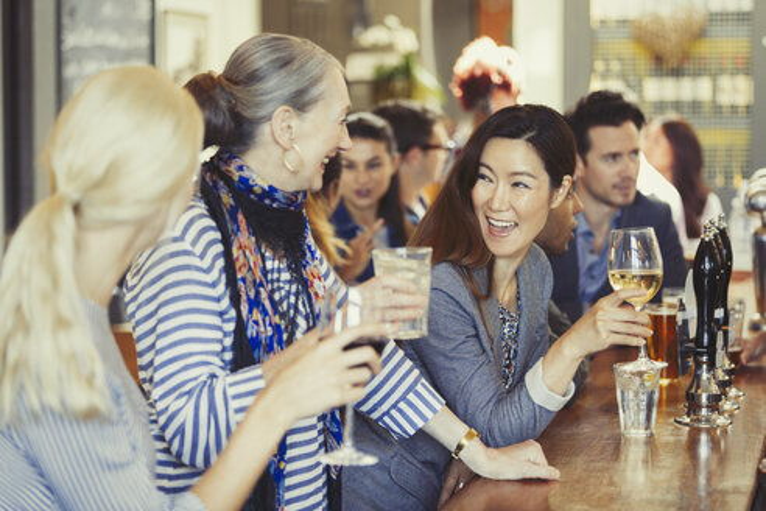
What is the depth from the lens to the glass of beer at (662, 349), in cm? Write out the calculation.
Edges: (661, 303), (663, 386)
Real span across the line of sight ≈ 21.1 cm
Apparent span = √((663 − 661)² + (386 − 303)²) = 83 px
Focal length ≈ 1050 px
Depth = focal length × real span / apparent span = 1050 × 21.1 / 83 = 266.9 cm
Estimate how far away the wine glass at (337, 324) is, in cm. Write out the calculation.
Edges: (351, 286), (351, 466)
Real span across the line of sight ≈ 24.3 cm
Apparent span = 466 − 286 = 180 px
Depth = focal length × real span / apparent span = 1050 × 24.3 / 180 = 141.8 cm
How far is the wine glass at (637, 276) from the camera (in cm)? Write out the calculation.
Edges: (633, 228), (637, 362)
Real span across the line of sight ≈ 27.2 cm
Apparent span = √((637 − 633)² + (362 − 228)²) = 134 px
Depth = focal length × real span / apparent span = 1050 × 27.2 / 134 = 213.1 cm
